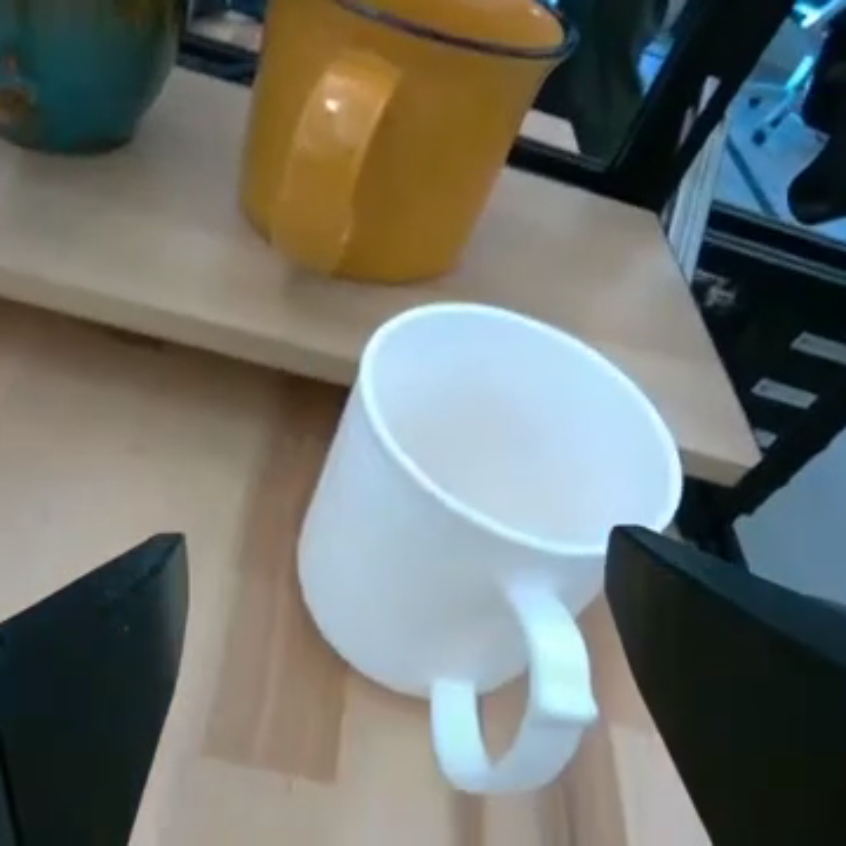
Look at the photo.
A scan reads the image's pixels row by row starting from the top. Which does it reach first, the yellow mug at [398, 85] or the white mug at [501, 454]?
the yellow mug

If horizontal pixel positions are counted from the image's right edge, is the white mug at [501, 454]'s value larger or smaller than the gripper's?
smaller

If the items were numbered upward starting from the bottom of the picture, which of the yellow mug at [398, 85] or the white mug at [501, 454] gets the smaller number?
the white mug

